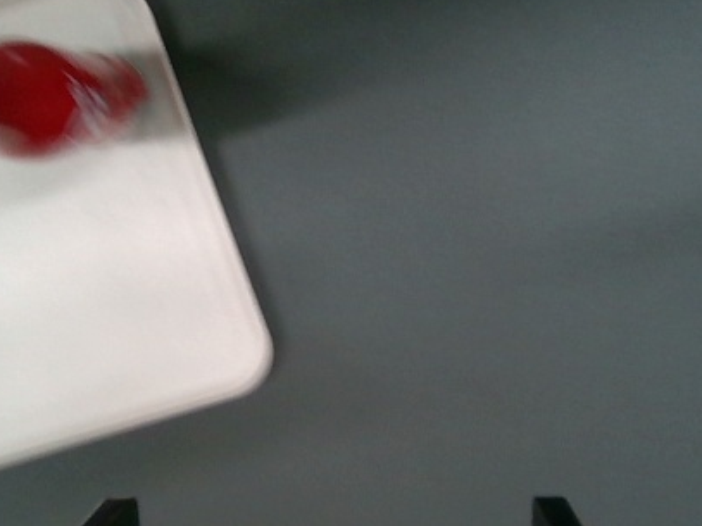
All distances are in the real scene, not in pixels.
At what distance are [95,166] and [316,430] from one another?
0.217m

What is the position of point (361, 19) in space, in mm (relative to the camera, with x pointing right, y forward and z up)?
(6, 386, 140)

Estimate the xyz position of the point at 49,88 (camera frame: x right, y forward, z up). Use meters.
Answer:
(-0.122, 0.274, 0.071)

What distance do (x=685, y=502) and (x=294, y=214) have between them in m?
0.350

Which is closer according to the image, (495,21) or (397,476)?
(495,21)

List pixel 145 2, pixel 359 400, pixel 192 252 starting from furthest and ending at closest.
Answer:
pixel 359 400 → pixel 192 252 → pixel 145 2

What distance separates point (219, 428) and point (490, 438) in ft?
0.601

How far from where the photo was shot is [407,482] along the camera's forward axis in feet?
1.492

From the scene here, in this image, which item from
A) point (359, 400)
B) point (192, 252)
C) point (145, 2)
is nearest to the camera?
point (145, 2)

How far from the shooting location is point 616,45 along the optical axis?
39.4cm

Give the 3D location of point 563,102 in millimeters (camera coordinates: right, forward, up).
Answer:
(129, 401, 97)

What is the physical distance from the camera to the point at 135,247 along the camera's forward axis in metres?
0.411

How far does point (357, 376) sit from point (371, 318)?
1.62 inches

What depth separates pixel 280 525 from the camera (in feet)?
1.503

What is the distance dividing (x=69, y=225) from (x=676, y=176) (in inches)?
14.85

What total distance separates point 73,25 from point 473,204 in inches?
10.02

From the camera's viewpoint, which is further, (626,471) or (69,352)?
(626,471)

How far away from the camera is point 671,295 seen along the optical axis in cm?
43.2

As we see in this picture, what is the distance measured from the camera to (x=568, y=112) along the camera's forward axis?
402 millimetres

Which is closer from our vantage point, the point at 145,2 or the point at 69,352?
the point at 145,2

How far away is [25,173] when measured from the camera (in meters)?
0.398

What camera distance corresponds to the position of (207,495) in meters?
0.451

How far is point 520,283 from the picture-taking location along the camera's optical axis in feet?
1.397
